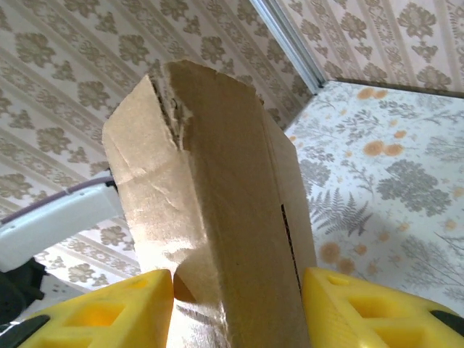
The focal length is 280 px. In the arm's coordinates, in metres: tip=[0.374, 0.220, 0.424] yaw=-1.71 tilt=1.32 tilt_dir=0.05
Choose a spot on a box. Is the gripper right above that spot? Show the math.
Box: at (205, 168)
Going straight down, the gripper lands at: (237, 281)
Offset right in the image ≈ 0.010 m (as if seen from straight overhead; perspective puts the point's pixel left of the landing spot)
Offset up in the image ≈ 0.023 m
Image right, in the arm's axes = (cos(yaw), sin(yaw)) = (cos(-1.71), sin(-1.71)) = (-0.139, -0.990)
Image up, in the arm's axes = (-sin(yaw), cos(yaw)) = (0.990, -0.139)
Move = offset right × image right + offset up × image up = 0.010 × (-0.139, -0.990) + 0.023 × (0.990, -0.139) = (0.021, -0.013) m
Target = tip + move = (0.374, 0.220) + (0.021, -0.013) = (0.395, 0.207) m
Length of the move = √(0.021² + (-0.013)²) = 0.025 m
Lined up (within 0.02 m)? 0.025 ≥ 0.02, so no
